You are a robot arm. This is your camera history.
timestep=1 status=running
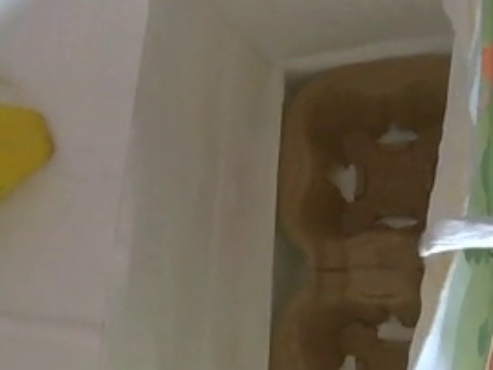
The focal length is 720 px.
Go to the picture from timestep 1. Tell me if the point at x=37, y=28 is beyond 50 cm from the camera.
No
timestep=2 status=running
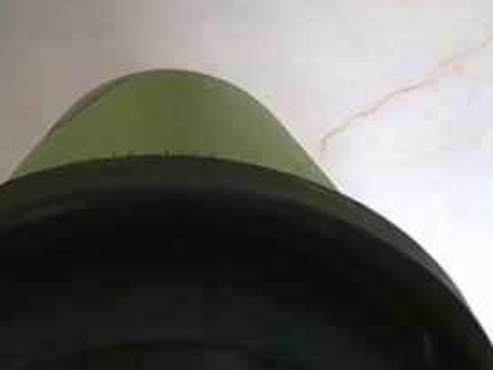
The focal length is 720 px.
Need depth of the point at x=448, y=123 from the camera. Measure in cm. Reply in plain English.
Its depth is about 40.0 cm.
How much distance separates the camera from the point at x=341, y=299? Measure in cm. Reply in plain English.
Roughly 8.2 cm.
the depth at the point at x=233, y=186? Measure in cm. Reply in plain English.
7.9 cm, roughly.
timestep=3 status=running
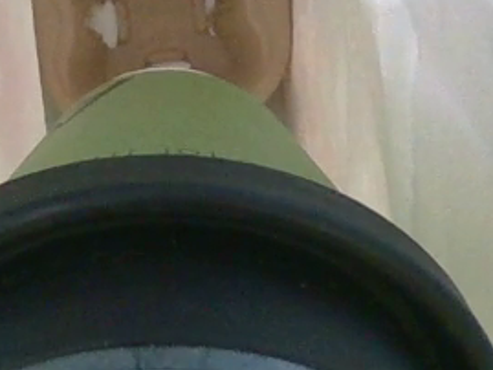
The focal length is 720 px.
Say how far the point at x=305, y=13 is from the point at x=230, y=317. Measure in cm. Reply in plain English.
About 29.3 cm apart.
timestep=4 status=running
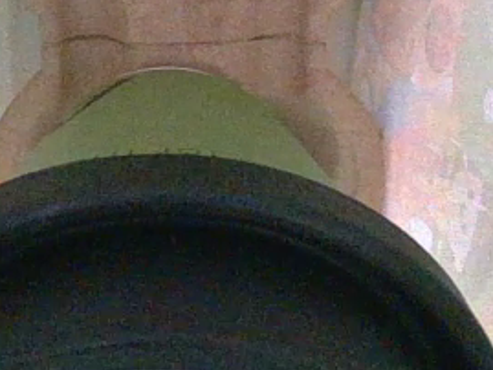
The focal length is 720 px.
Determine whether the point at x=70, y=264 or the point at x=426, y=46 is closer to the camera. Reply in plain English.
Looks like the point at x=70, y=264.
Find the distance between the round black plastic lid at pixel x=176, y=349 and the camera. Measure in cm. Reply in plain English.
6.8 cm or so.
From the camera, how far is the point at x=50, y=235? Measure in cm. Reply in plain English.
I'd say 7.9 cm.
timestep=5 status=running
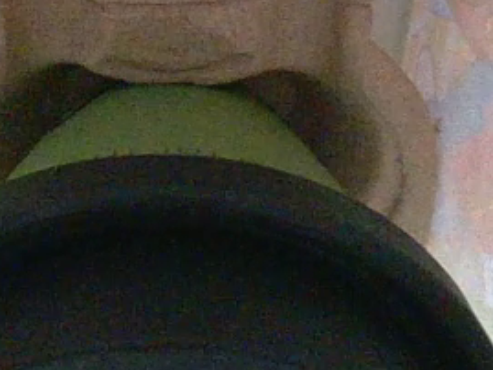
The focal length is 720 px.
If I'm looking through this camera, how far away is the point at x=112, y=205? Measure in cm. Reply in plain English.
Maybe 7.3 cm.
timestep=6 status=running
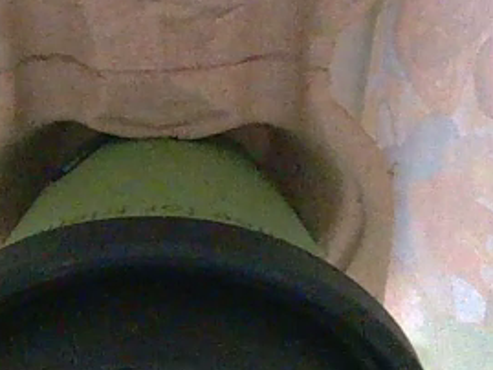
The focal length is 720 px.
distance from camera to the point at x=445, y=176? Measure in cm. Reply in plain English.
Roughly 21.7 cm from the viewpoint.
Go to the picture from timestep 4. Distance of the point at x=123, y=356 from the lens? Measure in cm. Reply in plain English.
Around 6.8 cm.
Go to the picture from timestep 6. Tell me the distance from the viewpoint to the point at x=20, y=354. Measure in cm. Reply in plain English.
It's roughly 8.9 cm from the lens.
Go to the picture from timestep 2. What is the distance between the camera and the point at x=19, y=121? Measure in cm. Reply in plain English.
Its depth is about 38.1 cm.
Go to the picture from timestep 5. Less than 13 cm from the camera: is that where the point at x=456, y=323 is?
Yes
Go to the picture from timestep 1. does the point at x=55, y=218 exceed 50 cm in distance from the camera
No
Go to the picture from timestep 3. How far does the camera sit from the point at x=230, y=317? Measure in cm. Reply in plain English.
7.1 cm from the camera.
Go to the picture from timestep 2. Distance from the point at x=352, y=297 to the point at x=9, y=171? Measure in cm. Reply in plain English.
Best guess: 32.9 cm.
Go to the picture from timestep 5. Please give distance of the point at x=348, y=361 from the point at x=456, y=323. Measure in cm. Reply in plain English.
approx 1.9 cm
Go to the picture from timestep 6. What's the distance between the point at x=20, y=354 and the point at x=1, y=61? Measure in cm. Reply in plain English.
It comes to 8.7 cm.
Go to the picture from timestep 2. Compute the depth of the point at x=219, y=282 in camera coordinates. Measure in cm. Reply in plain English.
Somewhere near 7.5 cm.
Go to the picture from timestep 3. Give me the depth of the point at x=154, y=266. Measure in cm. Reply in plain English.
Depth: 7.7 cm.
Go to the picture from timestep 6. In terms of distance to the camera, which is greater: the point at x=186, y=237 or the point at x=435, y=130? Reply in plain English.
I'd go with the point at x=435, y=130.
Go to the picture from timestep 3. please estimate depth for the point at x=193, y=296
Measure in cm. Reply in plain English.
Roughly 7.3 cm from the viewpoint.
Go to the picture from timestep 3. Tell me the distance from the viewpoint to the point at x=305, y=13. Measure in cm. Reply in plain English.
I'd estimate 34.8 cm.
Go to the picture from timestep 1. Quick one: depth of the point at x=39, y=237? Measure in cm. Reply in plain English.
Depth: 21.4 cm.
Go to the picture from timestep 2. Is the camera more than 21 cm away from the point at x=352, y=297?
No
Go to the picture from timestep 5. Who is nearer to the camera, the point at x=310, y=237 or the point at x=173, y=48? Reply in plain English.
Pretty sure it's the point at x=310, y=237.
